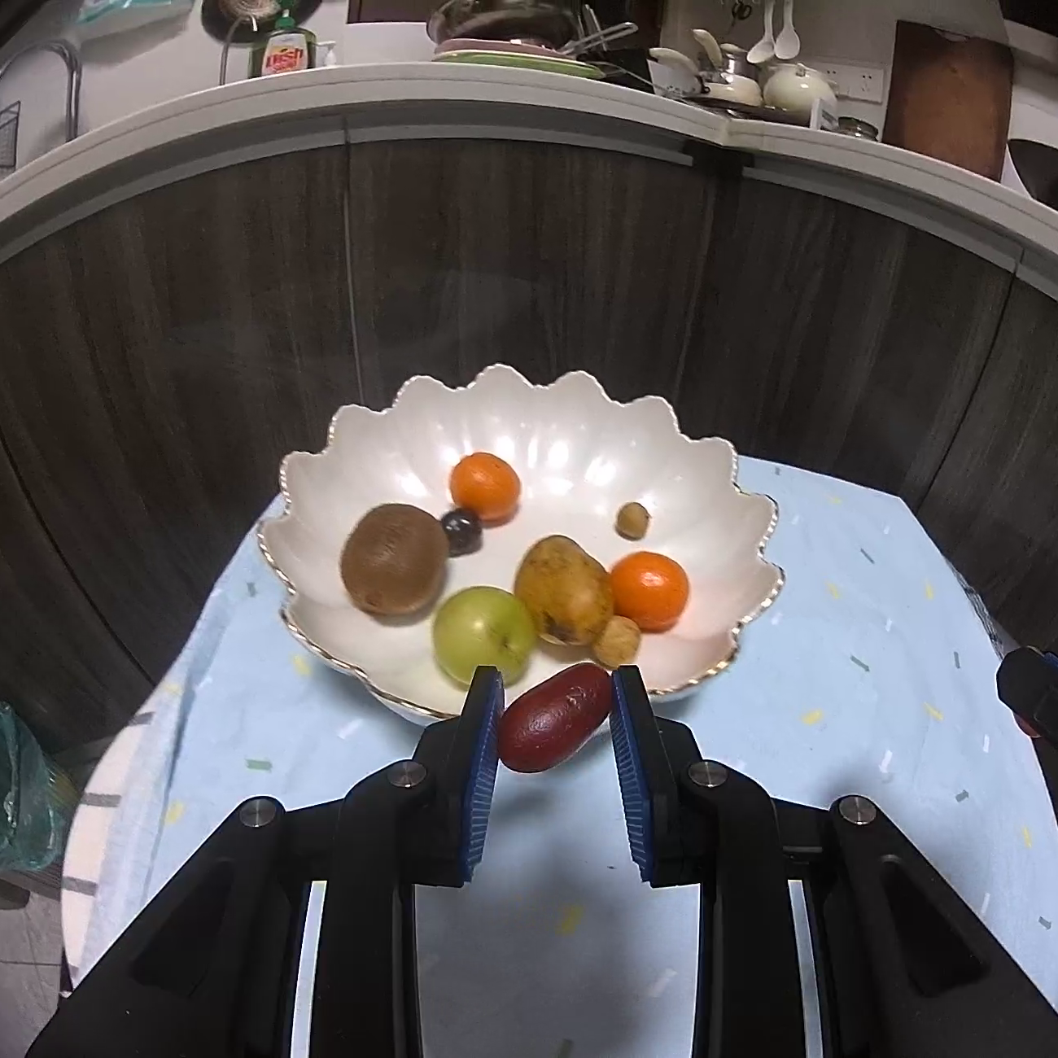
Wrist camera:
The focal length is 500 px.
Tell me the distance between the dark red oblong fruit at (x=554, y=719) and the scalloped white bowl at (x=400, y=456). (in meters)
About 0.268 m, straight-line.
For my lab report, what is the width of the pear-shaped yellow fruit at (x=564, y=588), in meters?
Just about 0.042 m.
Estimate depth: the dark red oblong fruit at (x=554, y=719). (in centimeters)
Estimated at 11.2 cm.
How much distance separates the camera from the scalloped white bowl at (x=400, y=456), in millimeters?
That's 333 mm.
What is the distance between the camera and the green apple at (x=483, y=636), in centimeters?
21.4 cm from the camera.
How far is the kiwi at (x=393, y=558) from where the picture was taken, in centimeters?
23.8 cm from the camera.
